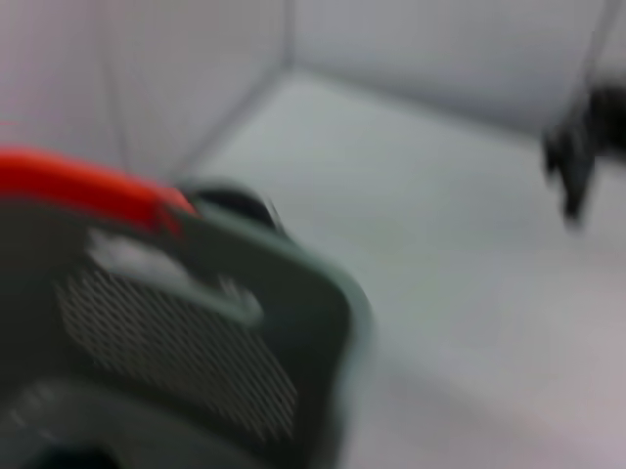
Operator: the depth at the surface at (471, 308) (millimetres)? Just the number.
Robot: 537
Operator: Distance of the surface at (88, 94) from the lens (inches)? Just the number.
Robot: 19
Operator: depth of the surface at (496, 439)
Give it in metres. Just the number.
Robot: 0.45
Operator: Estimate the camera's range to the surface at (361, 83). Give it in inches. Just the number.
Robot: 33
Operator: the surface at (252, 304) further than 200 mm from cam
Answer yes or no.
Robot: yes
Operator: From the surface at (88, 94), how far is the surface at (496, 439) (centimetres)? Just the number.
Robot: 41
